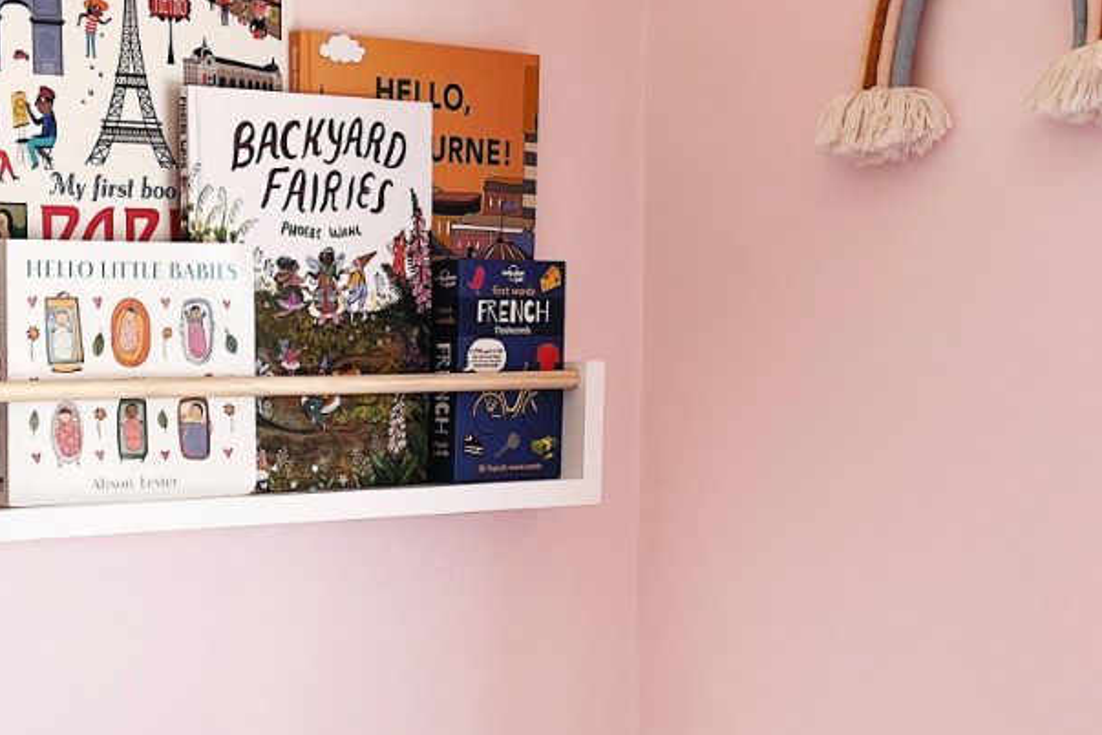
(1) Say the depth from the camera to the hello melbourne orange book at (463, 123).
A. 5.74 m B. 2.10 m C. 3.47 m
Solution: B
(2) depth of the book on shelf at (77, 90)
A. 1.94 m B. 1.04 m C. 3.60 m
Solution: A
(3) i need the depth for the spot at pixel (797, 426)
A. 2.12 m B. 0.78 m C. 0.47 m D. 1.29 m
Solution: A
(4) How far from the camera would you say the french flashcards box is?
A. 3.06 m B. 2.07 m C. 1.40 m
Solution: B
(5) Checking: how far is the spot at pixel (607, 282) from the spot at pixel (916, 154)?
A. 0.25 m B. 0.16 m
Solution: A
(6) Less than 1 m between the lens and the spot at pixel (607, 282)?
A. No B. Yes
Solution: A
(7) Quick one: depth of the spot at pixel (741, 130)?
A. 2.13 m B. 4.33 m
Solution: A
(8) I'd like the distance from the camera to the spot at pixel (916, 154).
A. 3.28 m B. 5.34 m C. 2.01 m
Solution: C
